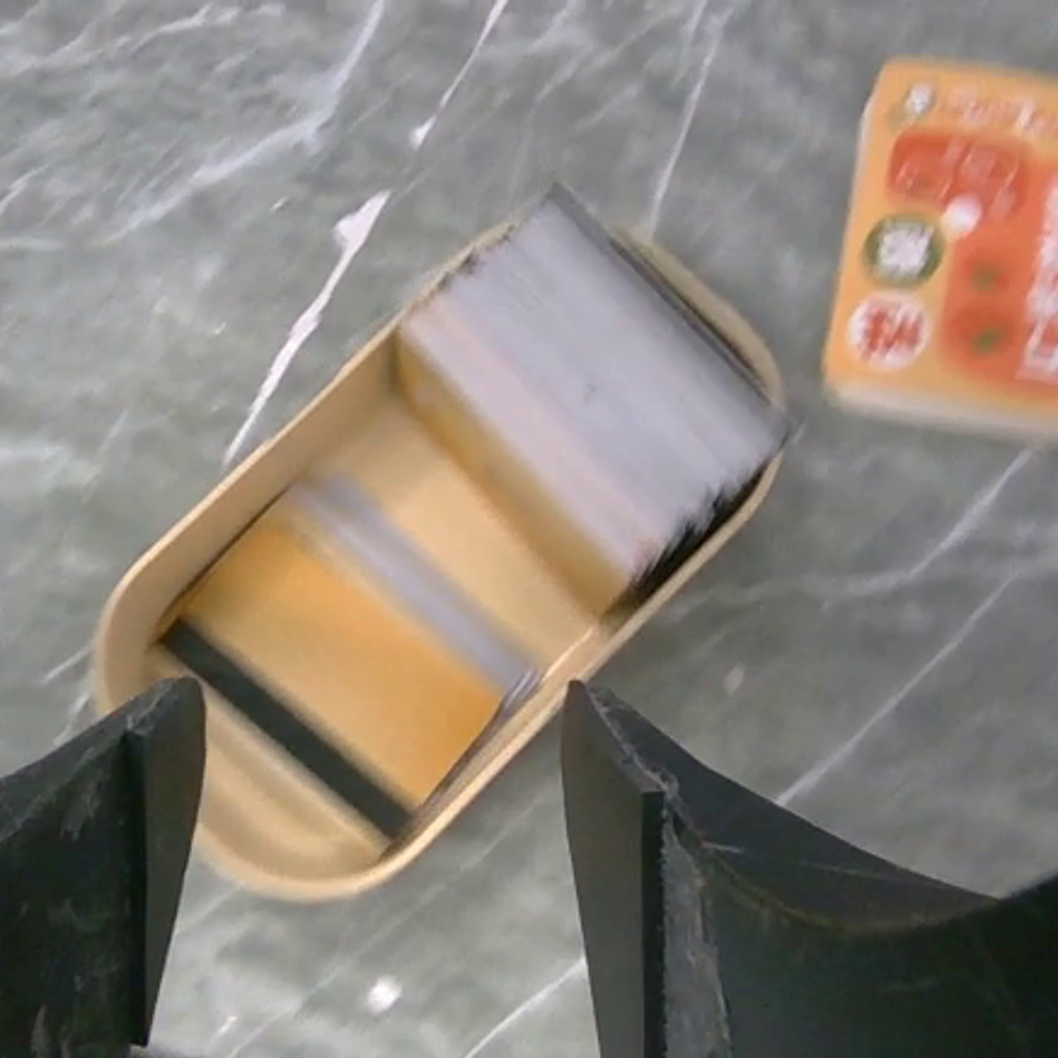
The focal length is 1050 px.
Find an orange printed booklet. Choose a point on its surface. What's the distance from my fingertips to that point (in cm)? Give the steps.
Where the fingertips would meet: at (380, 708), depth: about 14.9 cm
Orange printed booklet: at (976, 345), depth: about 30.1 cm
Ahead = object depth - fingertip depth = 30.1 - 14.9 = 15.2 cm
Right of the fingertips: about 16.6 cm
Down from the fingertips: about -8.5 cm
Straight-line distance = sqrt(ahead^2 + right^2 + down^2) = sqrt(15.2^2 + 16.6^2 + (-8.5)^2) = 24.1 cm
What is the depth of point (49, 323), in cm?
33.0
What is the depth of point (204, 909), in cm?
29.5
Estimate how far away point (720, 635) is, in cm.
30.1
